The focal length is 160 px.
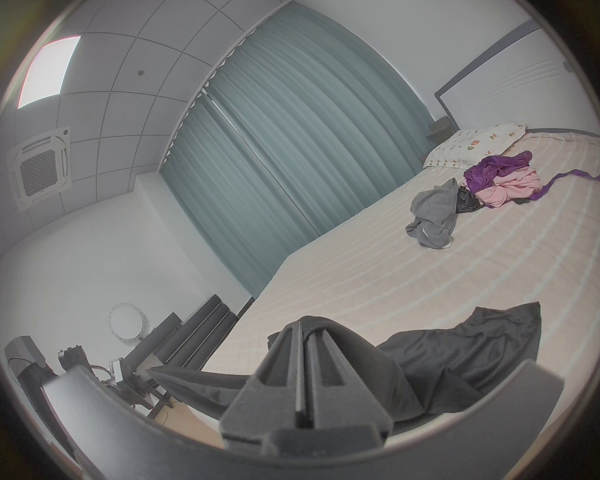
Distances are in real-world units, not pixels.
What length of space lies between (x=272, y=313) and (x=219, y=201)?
187.2 centimetres

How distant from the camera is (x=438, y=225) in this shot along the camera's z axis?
0.37 metres

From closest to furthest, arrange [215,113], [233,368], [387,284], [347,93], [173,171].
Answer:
[387,284]
[233,368]
[347,93]
[215,113]
[173,171]

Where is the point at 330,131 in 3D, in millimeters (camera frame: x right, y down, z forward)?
(305, -1054, 1379)

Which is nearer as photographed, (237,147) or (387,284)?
(387,284)

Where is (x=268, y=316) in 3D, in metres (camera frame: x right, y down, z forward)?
(-0.152, 0.374, 0.749)

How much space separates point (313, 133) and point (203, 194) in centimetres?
173.4

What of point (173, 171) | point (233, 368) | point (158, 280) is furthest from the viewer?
point (173, 171)

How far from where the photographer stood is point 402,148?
1.25 meters

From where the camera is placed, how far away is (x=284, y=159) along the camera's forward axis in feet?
5.30

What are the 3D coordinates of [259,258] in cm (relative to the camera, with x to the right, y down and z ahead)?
(-57.4, 26.5, 226.6)

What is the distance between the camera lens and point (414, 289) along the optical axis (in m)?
0.34

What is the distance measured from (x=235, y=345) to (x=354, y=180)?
1.63 meters

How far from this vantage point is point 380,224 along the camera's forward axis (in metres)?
0.80

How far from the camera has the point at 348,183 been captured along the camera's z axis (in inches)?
60.46

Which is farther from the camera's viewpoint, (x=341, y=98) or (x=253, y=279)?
(x=253, y=279)

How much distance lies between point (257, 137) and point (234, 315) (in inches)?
96.97

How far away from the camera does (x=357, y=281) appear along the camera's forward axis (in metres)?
0.53

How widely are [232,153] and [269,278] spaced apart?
177.1 centimetres

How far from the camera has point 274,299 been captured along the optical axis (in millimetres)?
894

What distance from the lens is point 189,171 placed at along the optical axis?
2.03 metres

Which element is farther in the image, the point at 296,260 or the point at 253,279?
the point at 253,279

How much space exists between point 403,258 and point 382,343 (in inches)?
11.79
